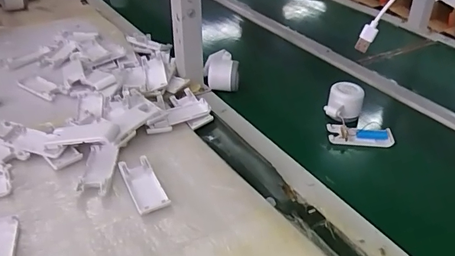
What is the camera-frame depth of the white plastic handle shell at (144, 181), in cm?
53.7
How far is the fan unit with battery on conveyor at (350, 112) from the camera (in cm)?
68.5
